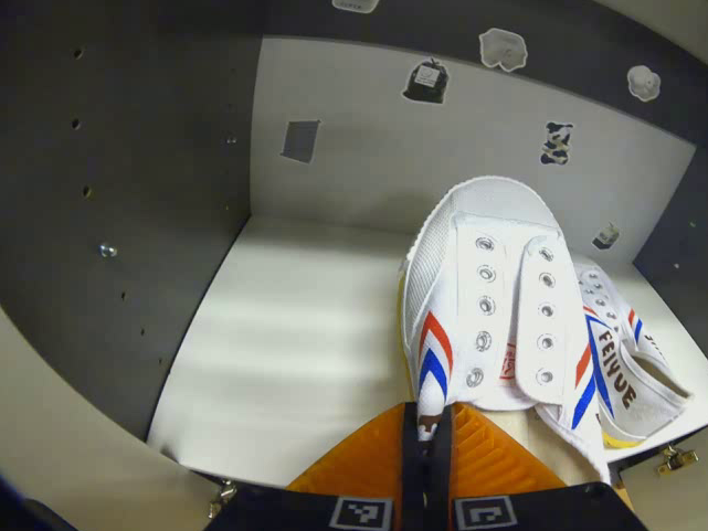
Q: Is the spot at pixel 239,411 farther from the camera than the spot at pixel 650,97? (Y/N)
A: N.
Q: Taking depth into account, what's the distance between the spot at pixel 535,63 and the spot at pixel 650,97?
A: 5.7 inches.
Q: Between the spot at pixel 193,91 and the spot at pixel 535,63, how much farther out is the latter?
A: 2.4 inches.
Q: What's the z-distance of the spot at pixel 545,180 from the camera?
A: 12.3 inches.
